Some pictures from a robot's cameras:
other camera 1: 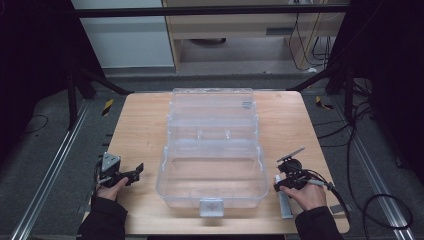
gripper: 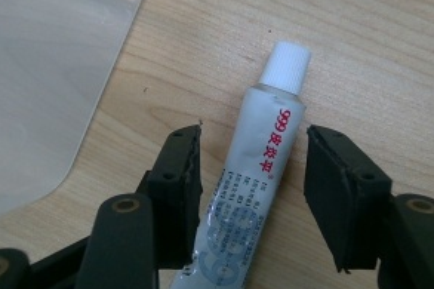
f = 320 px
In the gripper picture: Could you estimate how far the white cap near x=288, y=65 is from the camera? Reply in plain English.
About 113 mm.
